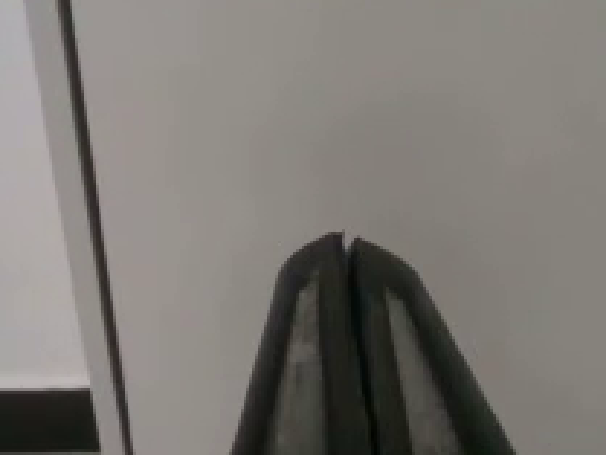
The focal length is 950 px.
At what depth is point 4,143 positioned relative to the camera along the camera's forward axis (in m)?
0.554

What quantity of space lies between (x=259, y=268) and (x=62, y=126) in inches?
2.87

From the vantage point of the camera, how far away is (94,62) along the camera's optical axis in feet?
0.791

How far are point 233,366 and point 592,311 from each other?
0.391 ft

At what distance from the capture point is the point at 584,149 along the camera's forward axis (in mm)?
274

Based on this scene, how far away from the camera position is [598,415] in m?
0.346

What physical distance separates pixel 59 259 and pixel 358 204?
37.3 cm

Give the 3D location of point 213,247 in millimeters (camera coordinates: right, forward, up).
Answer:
(-27, 280, -6)

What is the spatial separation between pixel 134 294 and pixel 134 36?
84mm

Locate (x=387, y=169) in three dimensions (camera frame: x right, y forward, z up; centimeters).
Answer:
(2.3, 27.1, 1.6)

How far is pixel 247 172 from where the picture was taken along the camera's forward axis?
0.266 meters

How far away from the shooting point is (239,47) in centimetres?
24.3

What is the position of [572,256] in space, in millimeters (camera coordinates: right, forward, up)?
(83, 297, -9)

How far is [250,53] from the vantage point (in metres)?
0.245

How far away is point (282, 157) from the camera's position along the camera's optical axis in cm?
26.4

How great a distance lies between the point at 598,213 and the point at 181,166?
0.125 meters

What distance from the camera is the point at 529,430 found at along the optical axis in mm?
346
